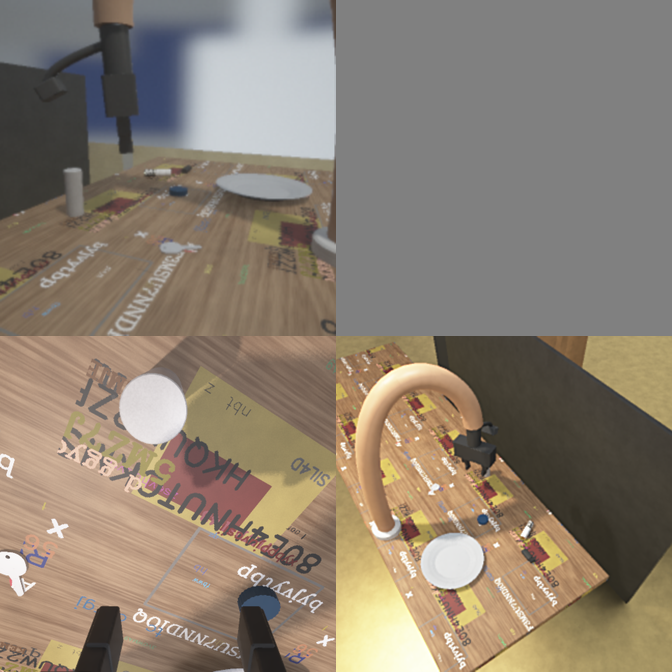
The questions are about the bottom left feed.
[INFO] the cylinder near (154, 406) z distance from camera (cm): 10
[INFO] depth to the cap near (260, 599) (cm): 24
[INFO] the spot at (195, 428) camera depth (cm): 18
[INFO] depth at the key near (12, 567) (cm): 24
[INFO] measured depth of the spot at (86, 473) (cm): 20
